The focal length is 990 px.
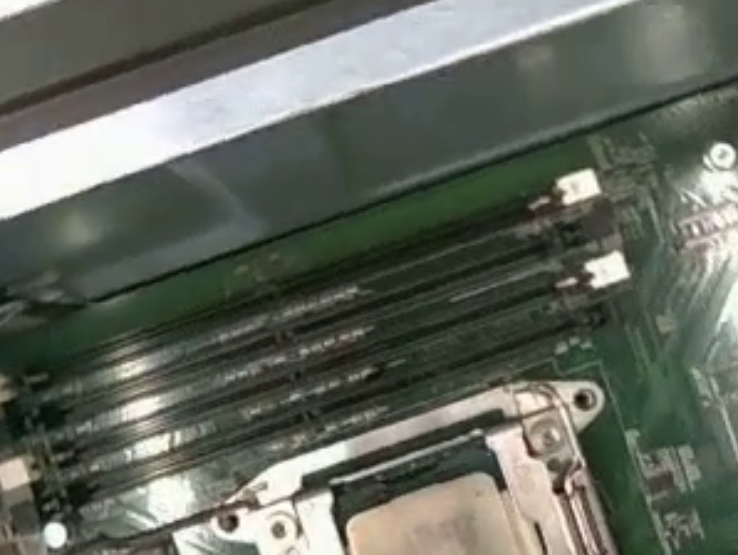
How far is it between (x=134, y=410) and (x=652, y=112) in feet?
0.487

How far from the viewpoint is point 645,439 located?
0.243 m

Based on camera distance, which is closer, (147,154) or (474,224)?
(147,154)

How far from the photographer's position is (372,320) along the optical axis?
0.802 ft

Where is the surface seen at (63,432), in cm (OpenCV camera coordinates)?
(-7.6, 3.8, 24.2)

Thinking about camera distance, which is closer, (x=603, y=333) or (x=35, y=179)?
(x=35, y=179)

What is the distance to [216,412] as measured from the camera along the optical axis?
0.244 metres

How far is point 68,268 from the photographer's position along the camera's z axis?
223 mm

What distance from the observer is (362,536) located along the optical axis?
0.235 m

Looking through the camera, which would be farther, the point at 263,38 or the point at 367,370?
the point at 367,370

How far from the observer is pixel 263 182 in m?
0.184

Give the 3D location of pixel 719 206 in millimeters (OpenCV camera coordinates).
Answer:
(88, -17, 246)

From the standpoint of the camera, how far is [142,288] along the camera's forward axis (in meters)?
0.239

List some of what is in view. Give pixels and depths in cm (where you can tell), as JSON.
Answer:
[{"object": "thin wire lever", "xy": [189, 521]}, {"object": "cpu cover", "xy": [590, 528], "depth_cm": 23.6}]

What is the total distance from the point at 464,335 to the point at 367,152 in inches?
2.85

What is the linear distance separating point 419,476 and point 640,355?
2.47 inches

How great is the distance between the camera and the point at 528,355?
24.4cm

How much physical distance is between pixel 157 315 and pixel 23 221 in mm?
144
